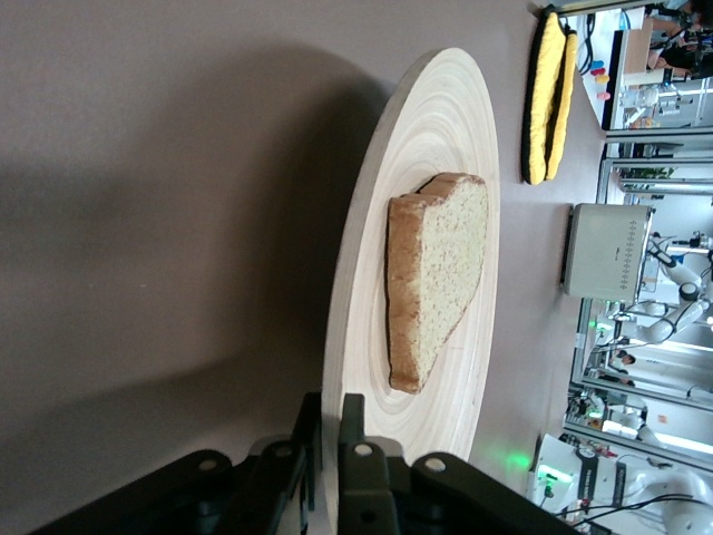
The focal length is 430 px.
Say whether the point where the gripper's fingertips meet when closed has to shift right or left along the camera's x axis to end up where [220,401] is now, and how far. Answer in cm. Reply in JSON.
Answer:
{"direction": "left", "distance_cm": 5.3}

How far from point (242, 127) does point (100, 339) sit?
0.102 metres

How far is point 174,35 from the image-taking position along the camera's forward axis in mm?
156

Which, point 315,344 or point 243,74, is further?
point 315,344

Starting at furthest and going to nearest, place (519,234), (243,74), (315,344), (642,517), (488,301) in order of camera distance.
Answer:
(642,517)
(519,234)
(488,301)
(315,344)
(243,74)

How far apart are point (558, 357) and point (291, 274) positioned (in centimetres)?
129.2

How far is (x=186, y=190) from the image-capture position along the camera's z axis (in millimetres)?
168

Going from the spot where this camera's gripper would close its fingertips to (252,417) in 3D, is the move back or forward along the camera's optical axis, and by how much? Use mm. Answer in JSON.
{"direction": "forward", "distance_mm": 50}

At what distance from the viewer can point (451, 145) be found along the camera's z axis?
0.275 m

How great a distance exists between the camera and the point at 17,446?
13.0 centimetres

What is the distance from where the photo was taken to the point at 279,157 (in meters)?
0.208

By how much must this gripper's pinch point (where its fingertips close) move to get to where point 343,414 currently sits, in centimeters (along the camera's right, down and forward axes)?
(0.5, -1.5, -2.1)

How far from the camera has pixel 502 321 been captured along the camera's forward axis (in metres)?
0.639

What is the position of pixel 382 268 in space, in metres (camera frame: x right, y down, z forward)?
(0.012, -0.002, 0.221)

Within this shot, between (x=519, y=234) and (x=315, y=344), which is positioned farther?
(x=519, y=234)

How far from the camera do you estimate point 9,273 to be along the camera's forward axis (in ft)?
0.404

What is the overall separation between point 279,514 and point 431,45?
338 mm

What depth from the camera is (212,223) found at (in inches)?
7.08

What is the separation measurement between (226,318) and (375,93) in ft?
0.562

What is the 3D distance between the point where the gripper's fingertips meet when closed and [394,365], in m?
0.085

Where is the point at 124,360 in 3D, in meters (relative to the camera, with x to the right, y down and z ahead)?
(-0.085, 0.032, 0.155)

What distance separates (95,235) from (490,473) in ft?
2.377

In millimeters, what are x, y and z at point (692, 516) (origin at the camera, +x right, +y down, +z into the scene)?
(732, 538, 948)

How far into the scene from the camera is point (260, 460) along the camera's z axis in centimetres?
11.5

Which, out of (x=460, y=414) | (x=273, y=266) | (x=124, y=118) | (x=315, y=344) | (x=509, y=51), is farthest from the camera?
(x=509, y=51)

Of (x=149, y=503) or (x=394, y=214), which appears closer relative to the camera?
(x=149, y=503)

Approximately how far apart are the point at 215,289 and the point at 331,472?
90 mm
